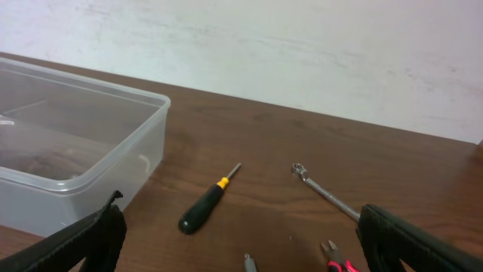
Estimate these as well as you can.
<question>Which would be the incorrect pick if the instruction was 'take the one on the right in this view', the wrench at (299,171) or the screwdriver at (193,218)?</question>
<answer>The screwdriver.</answer>
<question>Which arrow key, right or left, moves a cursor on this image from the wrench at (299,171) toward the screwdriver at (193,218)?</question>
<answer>Left.</answer>
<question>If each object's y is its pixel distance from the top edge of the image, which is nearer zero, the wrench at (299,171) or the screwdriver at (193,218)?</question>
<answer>The wrench.</answer>
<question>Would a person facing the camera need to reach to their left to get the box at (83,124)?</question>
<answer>No.</answer>
